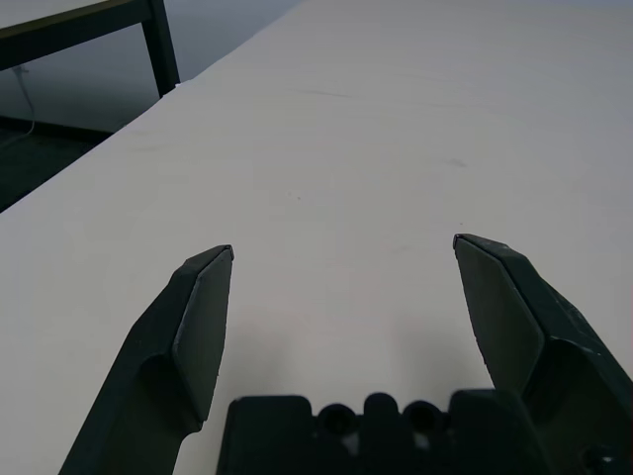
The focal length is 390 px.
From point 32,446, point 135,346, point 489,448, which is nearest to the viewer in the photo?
point 489,448

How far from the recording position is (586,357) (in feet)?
0.231

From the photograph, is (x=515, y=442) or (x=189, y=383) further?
(x=189, y=383)

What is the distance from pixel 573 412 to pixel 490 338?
0.027 meters

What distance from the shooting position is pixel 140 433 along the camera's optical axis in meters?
0.072

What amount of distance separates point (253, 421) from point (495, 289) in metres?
0.067

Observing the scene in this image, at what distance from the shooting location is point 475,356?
6.93 inches

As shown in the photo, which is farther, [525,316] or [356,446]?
[525,316]

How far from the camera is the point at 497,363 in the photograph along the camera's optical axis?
0.307 ft

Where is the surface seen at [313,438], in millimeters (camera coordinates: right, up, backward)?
(-1, -30, -59)

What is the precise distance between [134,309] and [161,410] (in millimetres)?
126

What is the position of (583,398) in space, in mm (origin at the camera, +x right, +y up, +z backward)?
(49, -29, -71)

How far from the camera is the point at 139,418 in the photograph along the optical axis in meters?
0.072

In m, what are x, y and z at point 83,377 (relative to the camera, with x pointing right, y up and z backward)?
(-0.097, -0.058, -0.162)

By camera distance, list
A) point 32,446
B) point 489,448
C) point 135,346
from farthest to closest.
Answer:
1. point 32,446
2. point 135,346
3. point 489,448

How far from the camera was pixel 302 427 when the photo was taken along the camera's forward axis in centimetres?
6.1

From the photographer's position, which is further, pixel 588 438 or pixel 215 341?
pixel 215 341

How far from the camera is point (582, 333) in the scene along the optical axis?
0.075 metres

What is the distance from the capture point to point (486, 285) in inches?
4.03

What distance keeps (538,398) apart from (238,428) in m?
0.061

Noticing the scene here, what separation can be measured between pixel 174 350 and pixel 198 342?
1.3cm

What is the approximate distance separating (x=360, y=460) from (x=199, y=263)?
0.220ft

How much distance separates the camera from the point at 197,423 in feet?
0.291
